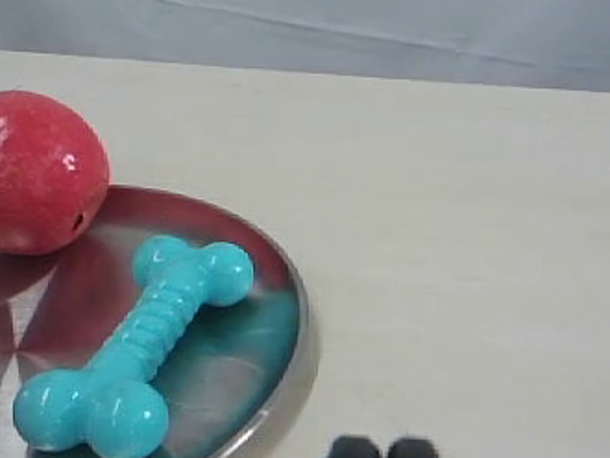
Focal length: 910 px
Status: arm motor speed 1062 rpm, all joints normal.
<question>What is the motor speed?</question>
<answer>1062 rpm</answer>
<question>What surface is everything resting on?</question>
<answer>A pale, light wood-like tabletop</answer>
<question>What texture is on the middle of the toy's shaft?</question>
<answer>Raised ridges</answer>
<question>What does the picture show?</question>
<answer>A shiny metal dish on a pale table holds a turquoise toy bone and a round red object, with dark gripper tips at the bottom edge.</answer>
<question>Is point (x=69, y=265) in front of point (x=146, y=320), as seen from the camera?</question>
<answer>No.</answer>
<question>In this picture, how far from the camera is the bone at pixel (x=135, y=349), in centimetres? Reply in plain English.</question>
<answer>38.6 cm or so.</answer>
